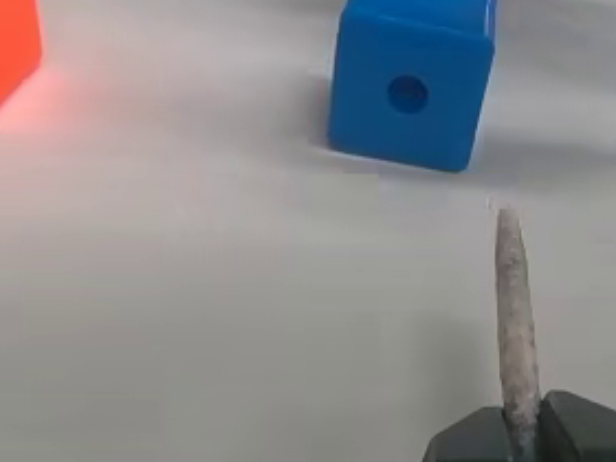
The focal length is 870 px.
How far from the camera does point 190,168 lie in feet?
0.545

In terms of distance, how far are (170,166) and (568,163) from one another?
0.265 ft

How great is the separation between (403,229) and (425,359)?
3.4cm

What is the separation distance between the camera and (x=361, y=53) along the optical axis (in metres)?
0.162

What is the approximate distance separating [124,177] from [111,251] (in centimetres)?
2.2

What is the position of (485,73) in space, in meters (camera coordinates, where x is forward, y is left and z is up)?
(0.160, -0.032, 0.029)

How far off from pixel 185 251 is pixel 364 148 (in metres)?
0.046

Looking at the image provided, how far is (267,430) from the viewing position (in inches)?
4.50

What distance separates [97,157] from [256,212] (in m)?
0.032

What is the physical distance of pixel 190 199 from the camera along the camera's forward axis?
0.158 m

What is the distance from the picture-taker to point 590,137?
7.56 inches

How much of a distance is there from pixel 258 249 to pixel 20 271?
3.6cm

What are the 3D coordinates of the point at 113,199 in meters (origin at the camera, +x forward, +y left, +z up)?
(0.157, 0.033, 0.005)

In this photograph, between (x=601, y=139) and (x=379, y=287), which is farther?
(x=601, y=139)

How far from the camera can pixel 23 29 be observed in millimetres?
178

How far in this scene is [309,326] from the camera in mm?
132

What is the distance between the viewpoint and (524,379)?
9.7 centimetres

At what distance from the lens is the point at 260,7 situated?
0.227 m

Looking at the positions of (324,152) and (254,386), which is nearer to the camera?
(254,386)

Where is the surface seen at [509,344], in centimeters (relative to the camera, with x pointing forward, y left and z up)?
(10.2, -2.4, -1.4)
